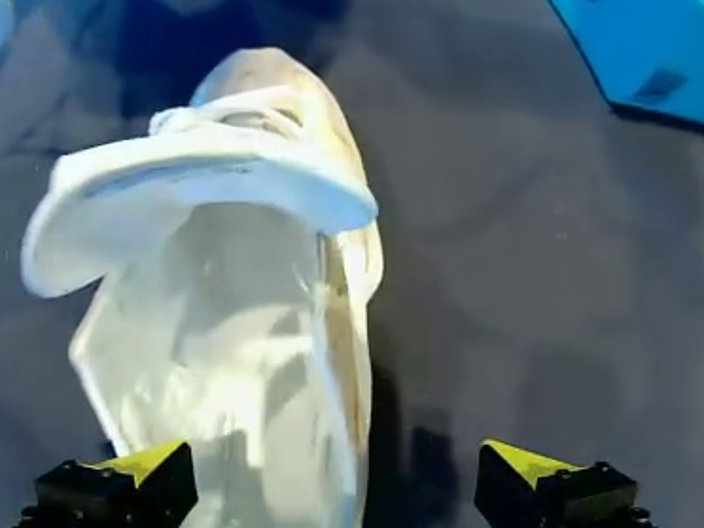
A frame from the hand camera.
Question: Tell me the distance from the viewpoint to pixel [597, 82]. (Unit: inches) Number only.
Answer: 10.8

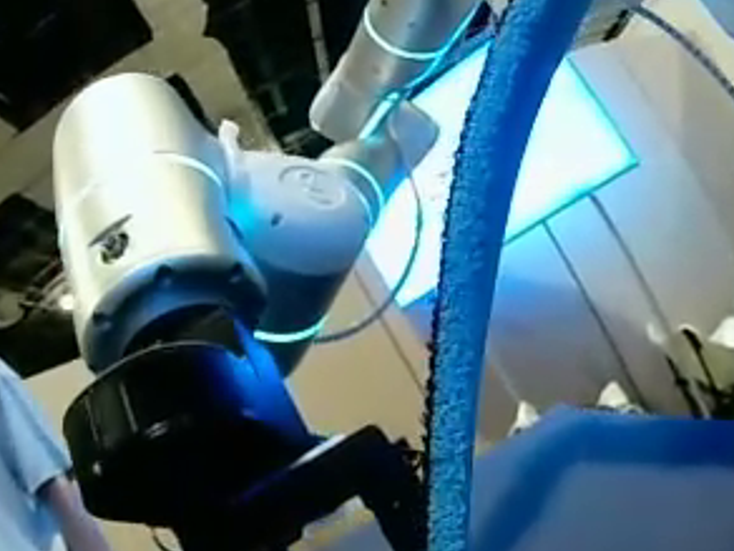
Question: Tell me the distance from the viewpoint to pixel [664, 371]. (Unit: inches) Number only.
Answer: 76.5

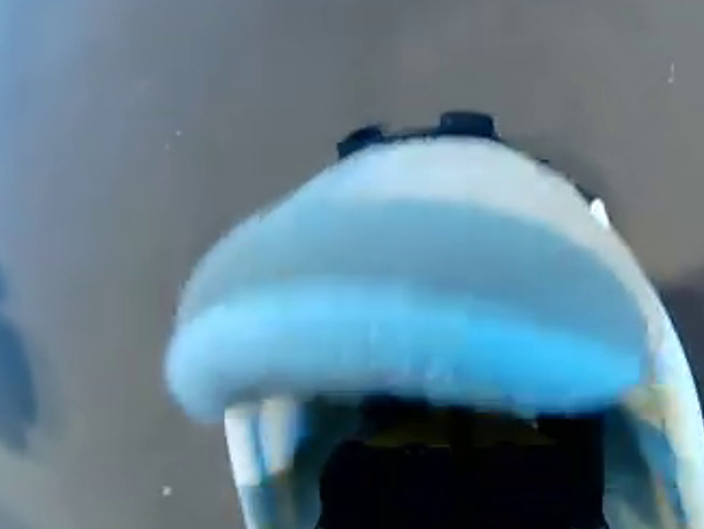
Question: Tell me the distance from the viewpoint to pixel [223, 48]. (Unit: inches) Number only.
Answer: 6.9

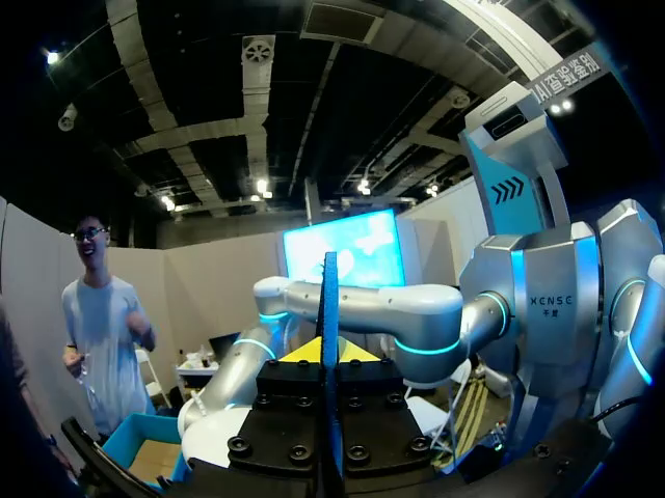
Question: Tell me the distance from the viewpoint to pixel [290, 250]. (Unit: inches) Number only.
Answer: 81.2

